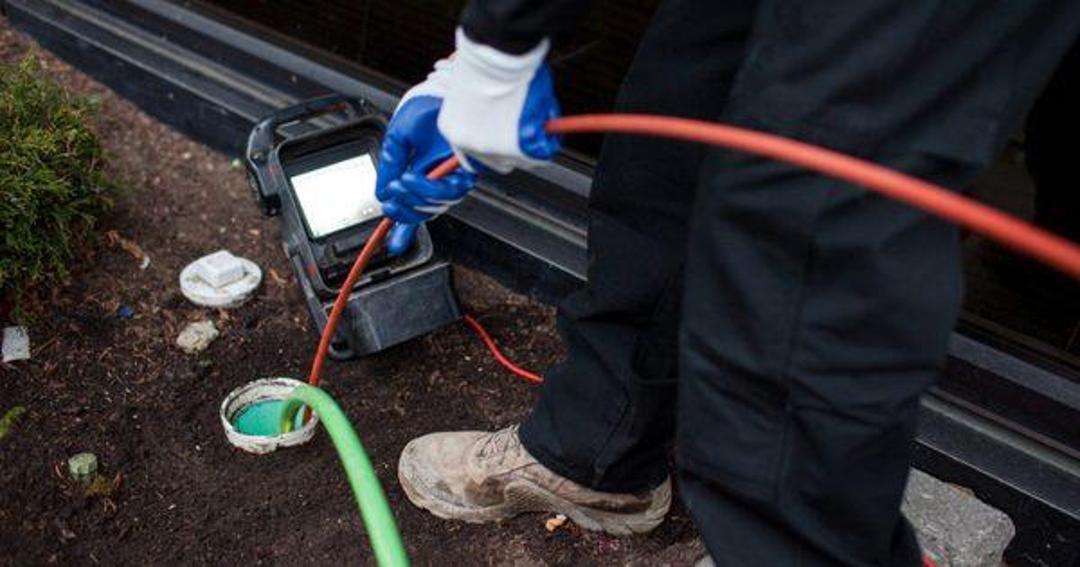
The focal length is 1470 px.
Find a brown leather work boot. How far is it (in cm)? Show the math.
Position in the image: (513, 486)
Endpoints: (398, 465), (661, 515)
Span in pixels = √((661 − 398)² + (515 − 465)²) = 268 px
Actual span ≈ 28.7 cm
Depth = focal length × actual span ÷ span in pixels = 1470 × 28.7 ÷ 268 = 157.4 cm
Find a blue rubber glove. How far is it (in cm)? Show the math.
Position in the image: (465, 126)
Endpoints: (384, 207), (546, 51)
Span in pixels = √((546 − 384)² + (207 − 51)²) = 225 px
Actual span ≈ 20.8 cm
Depth = focal length × actual span ÷ span in pixels = 1470 × 20.8 ÷ 225 = 135.9 cm
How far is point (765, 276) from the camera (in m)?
1.223
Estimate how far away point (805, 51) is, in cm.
117.9
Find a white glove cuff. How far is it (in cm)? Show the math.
Position in the image: (497, 60)
Endpoints: (456, 54), (539, 65)
Span in pixels = √((539 − 456)² + (65 − 54)²) = 84 px
Actual span ≈ 7.4 cm
Depth = focal length × actual span ÷ span in pixels = 1470 × 7.4 ÷ 84 = 129.5 cm
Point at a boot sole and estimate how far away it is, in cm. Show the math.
Position in the image: (546, 504)
Endpoints: (405, 494), (661, 515)
Span in pixels = √((661 − 405)² + (515 − 494)²) = 257 px
Actual span ≈ 27.5 cm
Depth = focal length × actual span ÷ span in pixels = 1470 × 27.5 ÷ 257 = 157.3 cm
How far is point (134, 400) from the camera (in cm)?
171.2
